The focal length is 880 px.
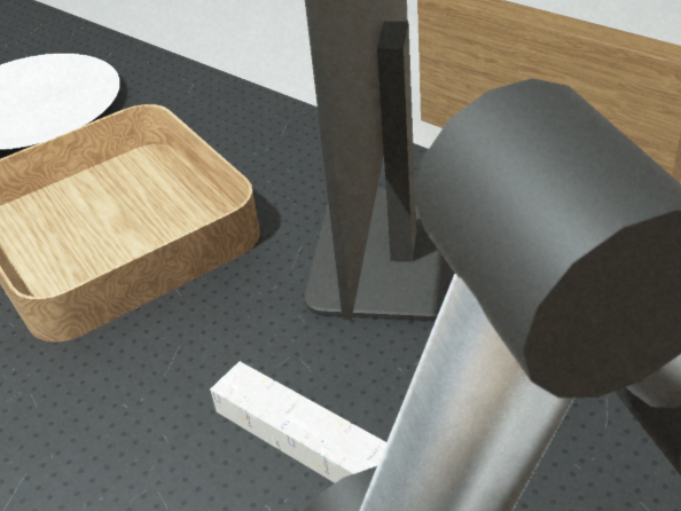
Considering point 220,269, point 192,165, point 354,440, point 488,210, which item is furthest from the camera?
point 192,165

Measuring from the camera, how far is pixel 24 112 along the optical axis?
1338 millimetres

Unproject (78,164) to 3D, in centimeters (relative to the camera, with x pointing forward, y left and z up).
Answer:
(120.1, 35.5, 12.4)

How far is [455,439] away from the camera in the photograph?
0.437 metres

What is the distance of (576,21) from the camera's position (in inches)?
89.33

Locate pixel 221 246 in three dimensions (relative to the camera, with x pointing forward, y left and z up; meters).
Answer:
(1.028, 0.138, 0.010)

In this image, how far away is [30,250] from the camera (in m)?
1.090

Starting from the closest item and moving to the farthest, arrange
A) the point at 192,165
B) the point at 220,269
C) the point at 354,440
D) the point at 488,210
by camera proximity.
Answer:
the point at 488,210
the point at 354,440
the point at 220,269
the point at 192,165

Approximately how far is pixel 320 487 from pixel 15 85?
912mm

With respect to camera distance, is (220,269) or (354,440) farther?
(220,269)

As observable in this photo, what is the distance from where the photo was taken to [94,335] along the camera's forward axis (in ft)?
3.195

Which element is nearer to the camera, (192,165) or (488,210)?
(488,210)

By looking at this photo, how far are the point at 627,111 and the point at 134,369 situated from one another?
5.542 feet

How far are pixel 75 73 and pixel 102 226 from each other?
403 millimetres

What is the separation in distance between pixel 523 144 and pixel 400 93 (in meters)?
0.490

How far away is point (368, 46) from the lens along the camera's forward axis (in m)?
0.786

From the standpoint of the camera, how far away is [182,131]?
3.840 ft

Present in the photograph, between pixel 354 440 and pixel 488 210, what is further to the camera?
pixel 354 440

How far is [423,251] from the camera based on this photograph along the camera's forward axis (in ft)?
3.335

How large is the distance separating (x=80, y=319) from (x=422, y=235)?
0.396 metres

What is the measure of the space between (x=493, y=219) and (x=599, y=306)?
0.186 feet

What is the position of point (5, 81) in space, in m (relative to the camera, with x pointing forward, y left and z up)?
(1.401, 0.530, 0.275)

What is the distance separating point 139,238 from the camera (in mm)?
1089
